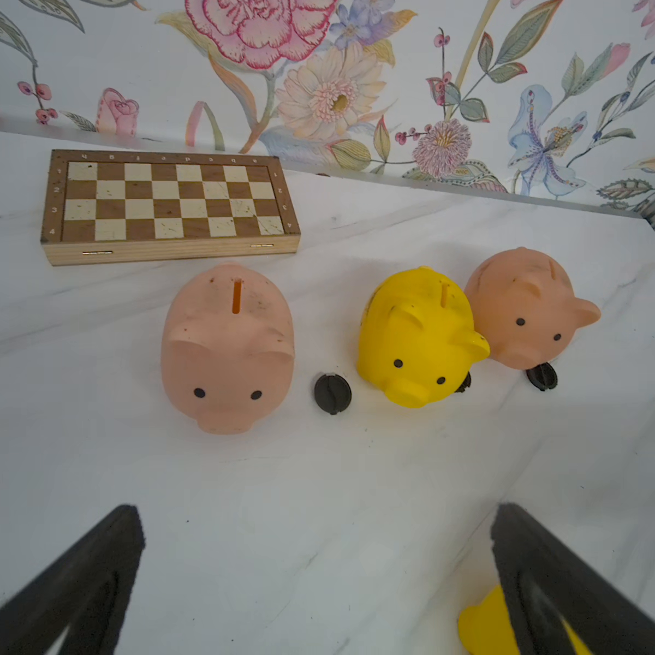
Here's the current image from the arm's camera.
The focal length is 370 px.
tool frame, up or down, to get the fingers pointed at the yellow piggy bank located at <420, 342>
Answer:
Move the gripper down.
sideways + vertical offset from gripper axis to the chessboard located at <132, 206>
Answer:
Go 18.3cm left and 1.8cm up.
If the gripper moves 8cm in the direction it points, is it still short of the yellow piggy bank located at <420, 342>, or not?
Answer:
yes
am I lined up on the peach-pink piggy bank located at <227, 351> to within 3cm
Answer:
no
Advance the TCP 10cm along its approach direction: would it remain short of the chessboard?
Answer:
yes
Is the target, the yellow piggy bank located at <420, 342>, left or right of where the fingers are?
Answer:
Hmm, right.
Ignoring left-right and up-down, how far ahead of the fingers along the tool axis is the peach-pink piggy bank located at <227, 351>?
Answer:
13.7cm forward.
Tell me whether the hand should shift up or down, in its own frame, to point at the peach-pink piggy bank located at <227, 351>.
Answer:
Move down.
